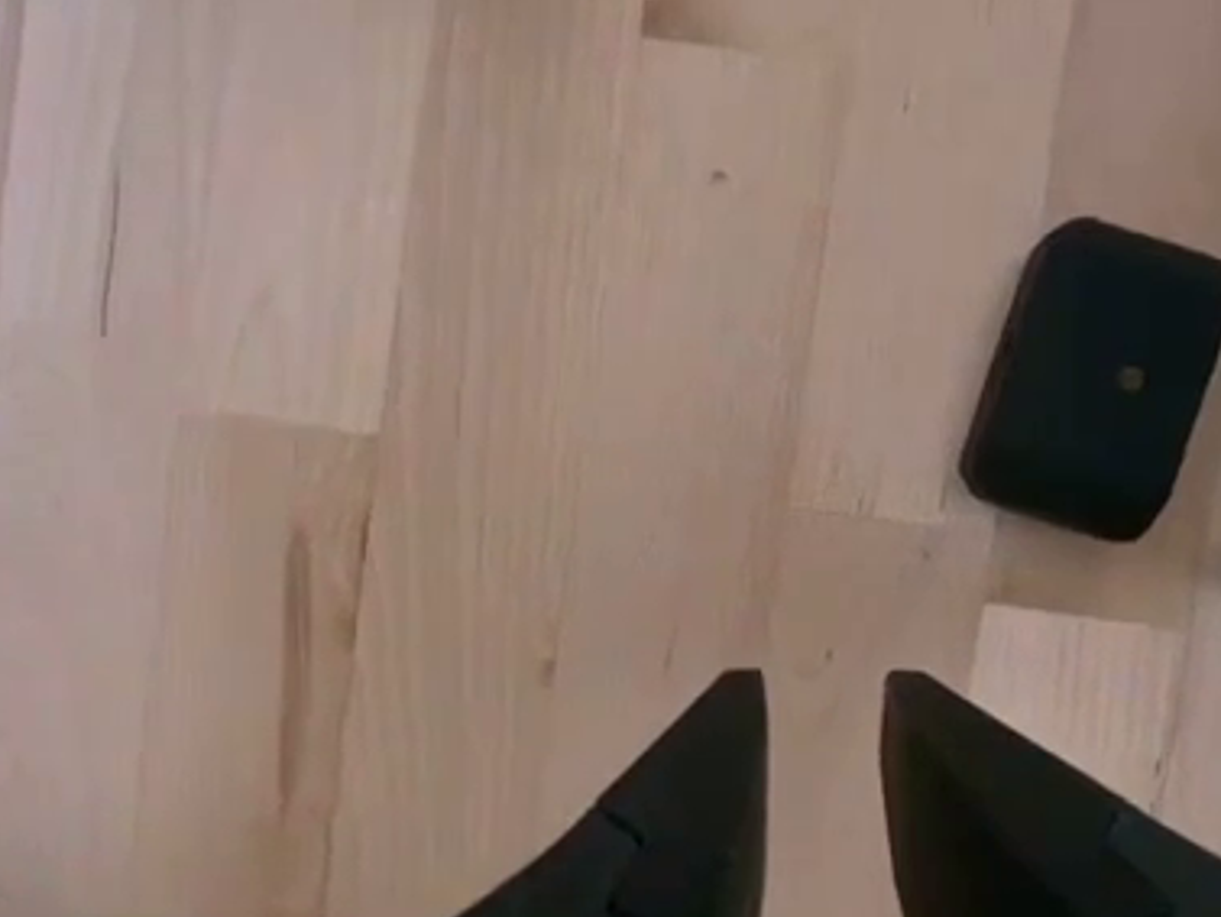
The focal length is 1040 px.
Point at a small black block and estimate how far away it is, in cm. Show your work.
Position in the image: (1093, 377)
Endpoints: (1051, 521), (1146, 235)
Size in the image = √((1146 - 1051)² + (521 - 235)²) = 301 px
Actual size ≈ 6.3 cm
Depth = focal length · actual size / size in the image = 1040 · 6.3 / 301 = 21.8 cm
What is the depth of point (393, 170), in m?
0.236
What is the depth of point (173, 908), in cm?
24.6
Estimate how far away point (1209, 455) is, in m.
0.237
